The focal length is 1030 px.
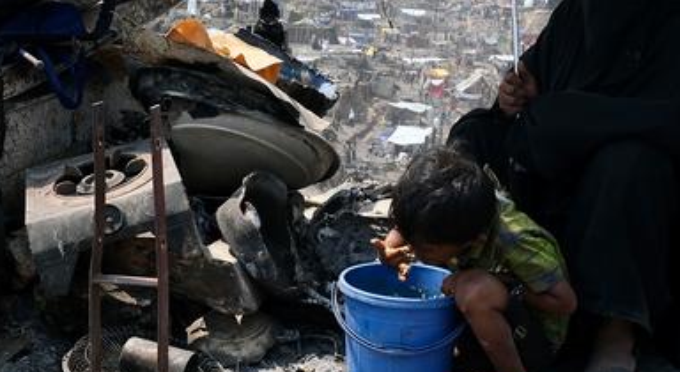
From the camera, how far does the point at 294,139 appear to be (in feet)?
12.6

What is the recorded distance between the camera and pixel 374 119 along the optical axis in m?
33.1

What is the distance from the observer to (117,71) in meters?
4.13

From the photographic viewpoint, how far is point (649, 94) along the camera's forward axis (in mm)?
3176

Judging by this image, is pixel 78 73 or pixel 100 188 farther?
pixel 78 73

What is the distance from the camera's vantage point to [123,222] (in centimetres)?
310

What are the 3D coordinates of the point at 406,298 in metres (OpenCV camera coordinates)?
(0.19, 0.32, 2.95)

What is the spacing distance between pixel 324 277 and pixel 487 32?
4732 cm

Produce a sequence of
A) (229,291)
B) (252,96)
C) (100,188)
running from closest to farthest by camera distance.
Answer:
(100,188) → (229,291) → (252,96)

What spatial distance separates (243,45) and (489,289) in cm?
197

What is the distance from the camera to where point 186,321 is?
344 cm

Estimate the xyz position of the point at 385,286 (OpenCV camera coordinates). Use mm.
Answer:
(140, 312, 3242)

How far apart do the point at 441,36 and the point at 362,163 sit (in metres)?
24.1

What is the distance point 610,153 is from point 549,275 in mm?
419

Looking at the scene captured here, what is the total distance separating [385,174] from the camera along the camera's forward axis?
79.3 ft

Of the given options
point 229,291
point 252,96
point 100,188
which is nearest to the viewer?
point 100,188

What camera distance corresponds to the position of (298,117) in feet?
13.0

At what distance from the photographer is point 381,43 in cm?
4428

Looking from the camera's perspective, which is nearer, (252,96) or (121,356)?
(121,356)

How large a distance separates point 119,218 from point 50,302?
1.36 feet

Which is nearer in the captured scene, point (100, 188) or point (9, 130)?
point (100, 188)

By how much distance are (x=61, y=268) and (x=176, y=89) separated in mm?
1062

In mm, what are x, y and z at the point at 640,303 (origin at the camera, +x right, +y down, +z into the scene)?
(860, 337, 3001)
